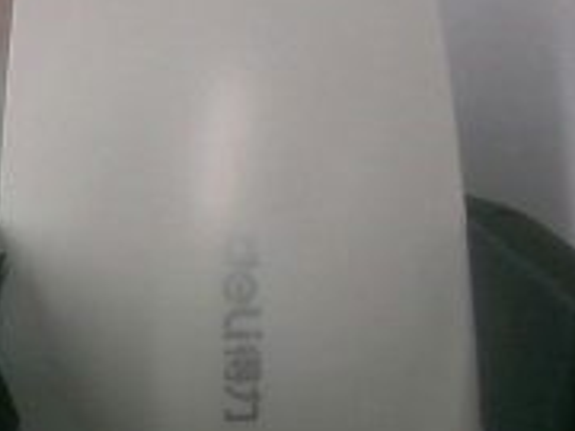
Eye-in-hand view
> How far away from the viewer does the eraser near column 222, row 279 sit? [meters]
Approximately 0.075 m.
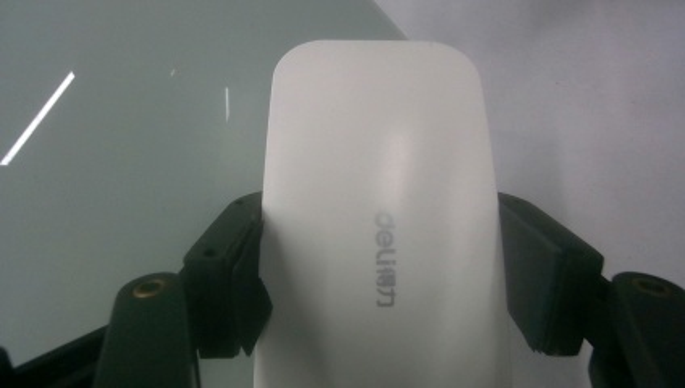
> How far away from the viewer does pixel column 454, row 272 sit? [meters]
Approximately 0.073 m.
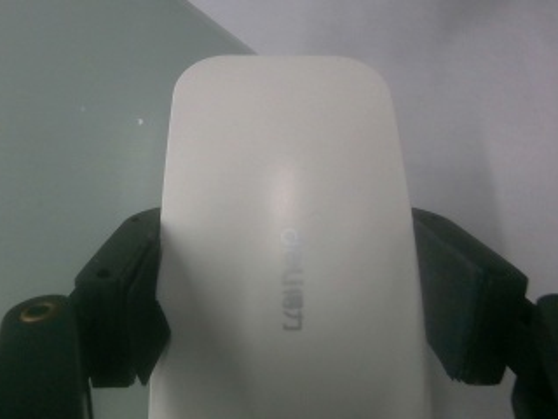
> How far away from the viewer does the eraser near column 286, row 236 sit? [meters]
Approximately 0.078 m.
